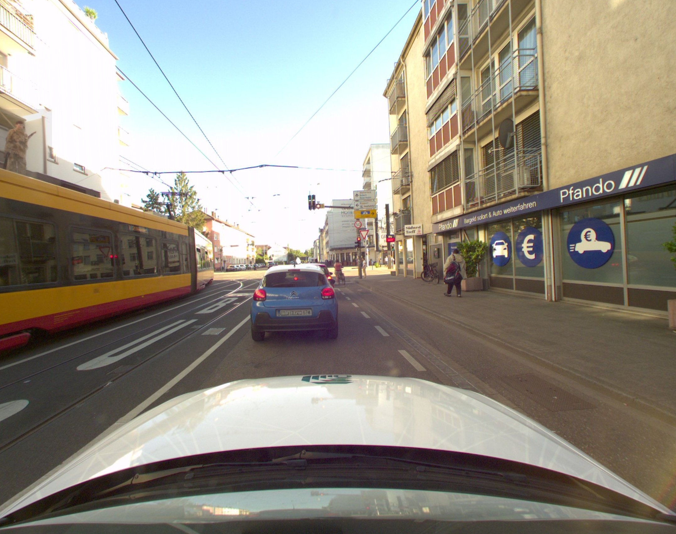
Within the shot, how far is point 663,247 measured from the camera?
16.3ft

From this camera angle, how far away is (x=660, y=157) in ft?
19.4

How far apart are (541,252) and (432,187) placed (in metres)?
6.73

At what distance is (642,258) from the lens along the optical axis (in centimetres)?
647

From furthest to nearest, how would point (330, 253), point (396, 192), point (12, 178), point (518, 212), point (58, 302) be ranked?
1. point (330, 253)
2. point (396, 192)
3. point (518, 212)
4. point (58, 302)
5. point (12, 178)

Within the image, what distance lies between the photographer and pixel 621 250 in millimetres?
6743

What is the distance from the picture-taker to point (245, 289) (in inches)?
685

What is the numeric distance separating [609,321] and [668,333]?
0.92 m

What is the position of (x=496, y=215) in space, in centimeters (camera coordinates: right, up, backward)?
(507, 166, -1006)

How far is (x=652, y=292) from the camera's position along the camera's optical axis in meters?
6.28

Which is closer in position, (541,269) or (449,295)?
(541,269)

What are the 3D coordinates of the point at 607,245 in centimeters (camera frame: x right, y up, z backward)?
(600, 48, -714)

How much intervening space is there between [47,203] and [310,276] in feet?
17.7

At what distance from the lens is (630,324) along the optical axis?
5640 mm

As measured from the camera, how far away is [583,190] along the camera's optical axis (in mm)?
6950

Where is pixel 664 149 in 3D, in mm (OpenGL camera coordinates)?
(5950, 2137, -5852)

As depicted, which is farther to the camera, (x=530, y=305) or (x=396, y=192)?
(x=396, y=192)

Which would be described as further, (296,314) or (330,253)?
(330,253)

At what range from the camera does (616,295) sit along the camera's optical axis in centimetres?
702

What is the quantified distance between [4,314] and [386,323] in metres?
7.26

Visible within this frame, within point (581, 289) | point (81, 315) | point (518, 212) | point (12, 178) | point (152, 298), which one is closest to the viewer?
point (12, 178)

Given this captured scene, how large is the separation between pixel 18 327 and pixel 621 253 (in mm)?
11740

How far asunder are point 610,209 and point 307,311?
400 inches
